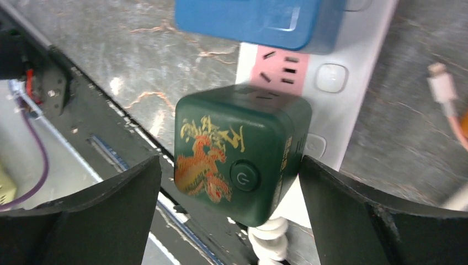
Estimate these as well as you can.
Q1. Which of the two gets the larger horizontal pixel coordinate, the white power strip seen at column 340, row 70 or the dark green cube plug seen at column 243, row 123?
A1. The white power strip.

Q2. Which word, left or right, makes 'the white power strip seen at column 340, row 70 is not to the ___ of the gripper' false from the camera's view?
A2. Right.

